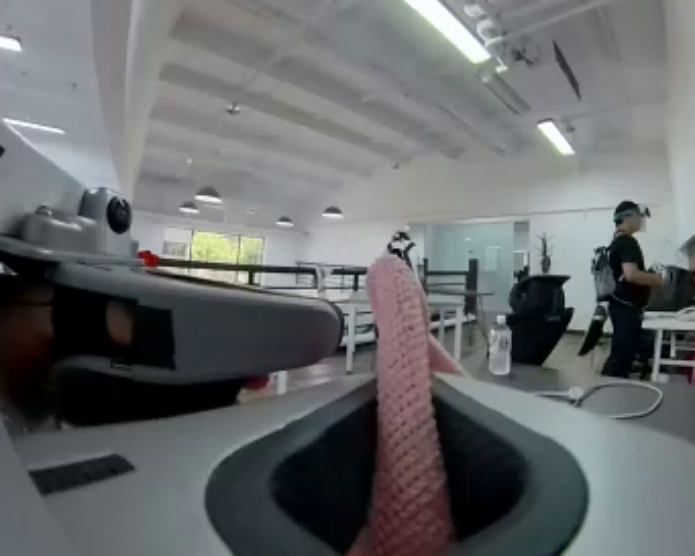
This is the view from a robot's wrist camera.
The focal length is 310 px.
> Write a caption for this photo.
A wrist-camera view of a pink textured item in a bright, white-walled workspace.
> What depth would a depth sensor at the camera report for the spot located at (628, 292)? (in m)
1.79 m
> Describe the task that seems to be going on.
A gripper seems to be handling a pink textured fabric item at a table.
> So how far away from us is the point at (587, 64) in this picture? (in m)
2.06 m
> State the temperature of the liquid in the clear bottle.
Can't tell from the photo.
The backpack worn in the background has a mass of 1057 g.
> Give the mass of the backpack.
1057 g
